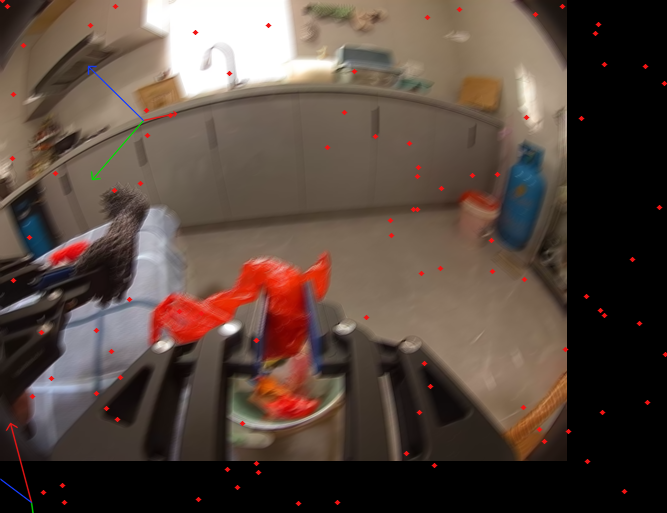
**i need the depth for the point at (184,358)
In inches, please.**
2.5 inches

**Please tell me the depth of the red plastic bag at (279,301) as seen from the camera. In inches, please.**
4.0 inches

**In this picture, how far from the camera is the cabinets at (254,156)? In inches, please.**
40.9 inches

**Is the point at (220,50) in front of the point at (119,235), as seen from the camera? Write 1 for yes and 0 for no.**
0

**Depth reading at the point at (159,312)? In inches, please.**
5.0 inches

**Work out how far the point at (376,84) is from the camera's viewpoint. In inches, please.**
35.6 inches

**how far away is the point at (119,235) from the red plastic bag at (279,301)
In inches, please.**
5.2 inches

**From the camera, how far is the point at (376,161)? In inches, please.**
42.2 inches

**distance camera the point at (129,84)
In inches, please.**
44.0 inches

